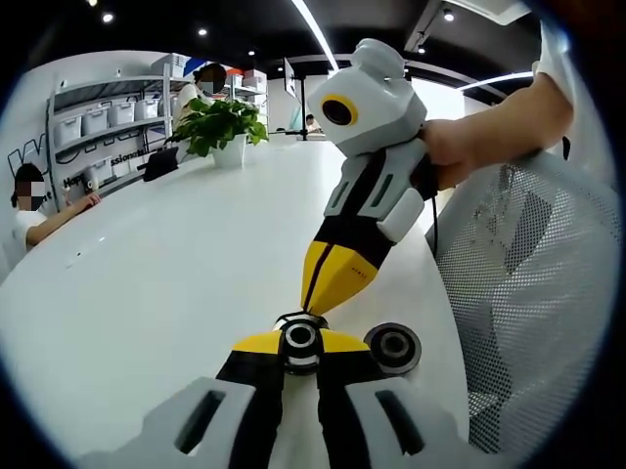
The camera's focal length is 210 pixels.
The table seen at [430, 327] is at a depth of 14 cm.
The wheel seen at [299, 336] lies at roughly 13 cm from the camera.
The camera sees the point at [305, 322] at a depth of 13 cm.
